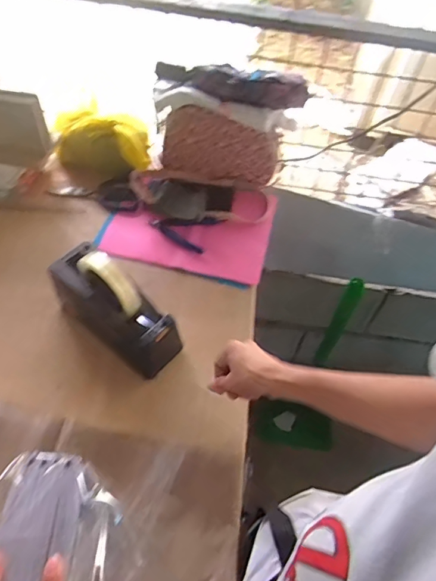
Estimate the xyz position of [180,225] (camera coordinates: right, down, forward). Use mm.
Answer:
(-68, -119, 845)

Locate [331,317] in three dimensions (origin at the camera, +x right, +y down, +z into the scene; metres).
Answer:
(0.348, 0.083, 1.424)

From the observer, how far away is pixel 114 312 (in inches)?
25.71

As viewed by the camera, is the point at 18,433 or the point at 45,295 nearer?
the point at 18,433

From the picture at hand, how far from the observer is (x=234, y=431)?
0.633 m

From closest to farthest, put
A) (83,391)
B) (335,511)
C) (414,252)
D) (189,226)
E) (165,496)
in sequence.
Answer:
(335,511)
(165,496)
(83,391)
(189,226)
(414,252)

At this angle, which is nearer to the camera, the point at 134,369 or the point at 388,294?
the point at 134,369

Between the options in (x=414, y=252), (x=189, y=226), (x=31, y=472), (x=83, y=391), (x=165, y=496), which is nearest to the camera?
(x=31, y=472)

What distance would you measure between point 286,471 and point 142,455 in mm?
973

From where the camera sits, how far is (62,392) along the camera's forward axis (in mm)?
655

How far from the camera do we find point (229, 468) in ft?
2.008

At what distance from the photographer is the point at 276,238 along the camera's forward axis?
1.192 metres

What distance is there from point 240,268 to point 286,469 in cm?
91.3

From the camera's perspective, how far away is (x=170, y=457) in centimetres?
60.4

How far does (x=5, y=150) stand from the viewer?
2.760 feet

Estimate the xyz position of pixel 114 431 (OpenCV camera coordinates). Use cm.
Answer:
(-13.7, 18.8, 61.6)

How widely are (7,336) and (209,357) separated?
0.321 metres

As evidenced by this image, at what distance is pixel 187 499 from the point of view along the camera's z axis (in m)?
0.589

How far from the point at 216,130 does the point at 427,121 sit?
17.81 inches

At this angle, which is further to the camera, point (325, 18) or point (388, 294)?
point (388, 294)

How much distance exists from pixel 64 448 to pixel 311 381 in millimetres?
338

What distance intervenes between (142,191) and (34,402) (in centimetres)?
44.1

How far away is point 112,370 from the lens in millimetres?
679
